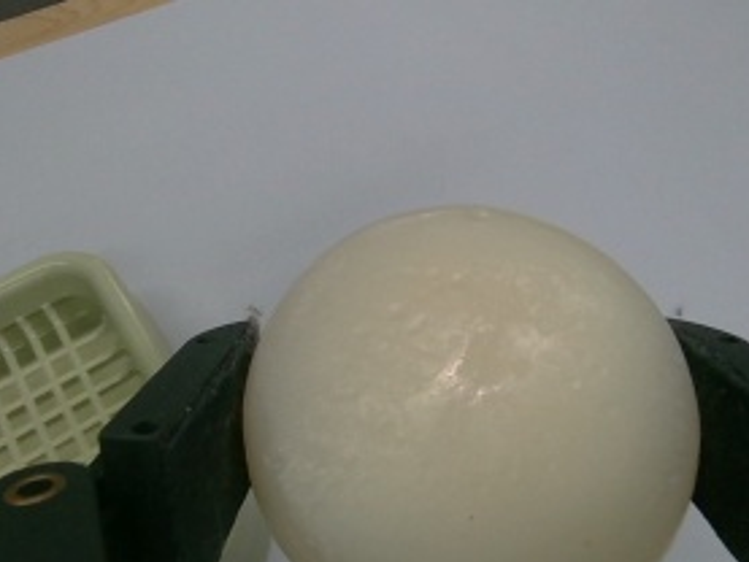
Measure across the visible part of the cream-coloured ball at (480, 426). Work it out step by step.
Real size: about 6.0 cm
Edge pixels: (247, 426), (696, 426)
Size in pixels = 696 - 247 = 449 px
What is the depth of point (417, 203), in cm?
24.8
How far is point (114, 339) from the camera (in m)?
0.194
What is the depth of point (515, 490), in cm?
6.8
